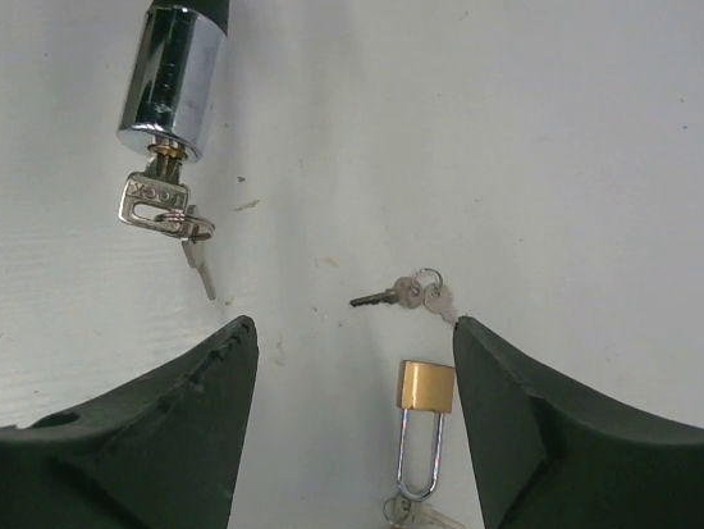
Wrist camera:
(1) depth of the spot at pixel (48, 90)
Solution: Its depth is about 27.7 cm.
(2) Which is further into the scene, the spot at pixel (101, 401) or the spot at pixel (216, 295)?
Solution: The farther one is the spot at pixel (216, 295).
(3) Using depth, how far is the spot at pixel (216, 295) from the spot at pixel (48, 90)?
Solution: It's about 14.8 cm.
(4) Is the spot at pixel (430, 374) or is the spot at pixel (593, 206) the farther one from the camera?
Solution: The spot at pixel (593, 206), I'd say.
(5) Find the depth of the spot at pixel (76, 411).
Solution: Roughly 8.0 cm.
